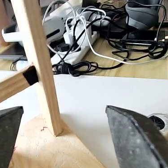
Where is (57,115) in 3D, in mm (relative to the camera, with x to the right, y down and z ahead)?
(-43, 53, 220)

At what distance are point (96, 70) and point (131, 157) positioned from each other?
1.111ft

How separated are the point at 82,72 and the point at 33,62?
0.215 metres

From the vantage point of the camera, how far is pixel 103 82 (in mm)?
343

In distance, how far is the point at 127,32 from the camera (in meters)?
0.523

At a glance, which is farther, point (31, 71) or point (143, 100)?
point (143, 100)

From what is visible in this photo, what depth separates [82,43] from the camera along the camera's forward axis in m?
0.454

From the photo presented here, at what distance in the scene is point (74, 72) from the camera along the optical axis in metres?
0.385

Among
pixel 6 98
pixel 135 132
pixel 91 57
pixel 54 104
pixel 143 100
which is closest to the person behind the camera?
pixel 135 132

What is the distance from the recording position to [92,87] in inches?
13.21

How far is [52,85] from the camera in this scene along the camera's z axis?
191mm

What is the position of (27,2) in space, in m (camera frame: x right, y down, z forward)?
(-0.055, -0.077, 0.135)

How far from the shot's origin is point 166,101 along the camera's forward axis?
274 mm

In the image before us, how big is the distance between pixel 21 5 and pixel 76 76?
251 mm

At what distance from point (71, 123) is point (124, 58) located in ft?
0.835

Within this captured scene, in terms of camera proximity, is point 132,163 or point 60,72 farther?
point 60,72

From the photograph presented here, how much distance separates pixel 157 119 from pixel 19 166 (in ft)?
0.791

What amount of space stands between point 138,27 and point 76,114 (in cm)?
38.8

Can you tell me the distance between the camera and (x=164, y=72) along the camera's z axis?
0.351 m

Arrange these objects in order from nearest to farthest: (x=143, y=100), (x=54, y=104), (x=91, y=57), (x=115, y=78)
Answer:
(x=54, y=104) < (x=143, y=100) < (x=115, y=78) < (x=91, y=57)

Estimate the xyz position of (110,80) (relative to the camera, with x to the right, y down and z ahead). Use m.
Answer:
(0.063, -0.008, 0.344)

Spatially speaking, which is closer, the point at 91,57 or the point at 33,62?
the point at 33,62

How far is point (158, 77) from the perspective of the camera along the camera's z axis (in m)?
0.342
